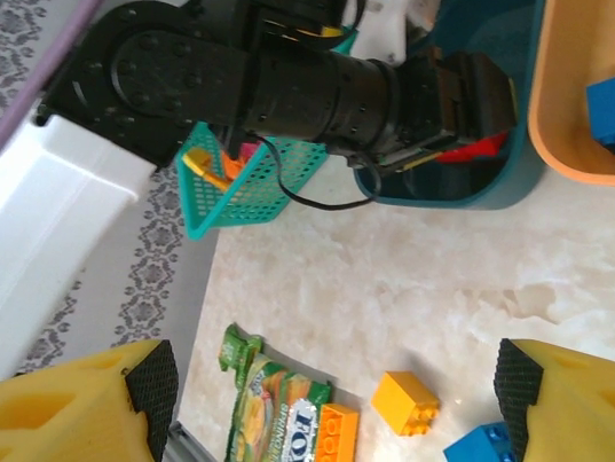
### How far does the camera sit from the orange lego seen at x=404, y=401?
[A] 22.2 cm
[B] 14.0 cm
[C] 35.2 cm
[D] 8.8 cm
[C] 35.2 cm

### Before I do anything, I need to know how wide the orange lego seen at x=404, y=401 is.
[A] 7.4 cm
[B] 5.1 cm
[B] 5.1 cm

### Estimate depth: the green snack packet seen at x=277, y=413.
[A] 24.5 cm
[B] 47.1 cm
[B] 47.1 cm

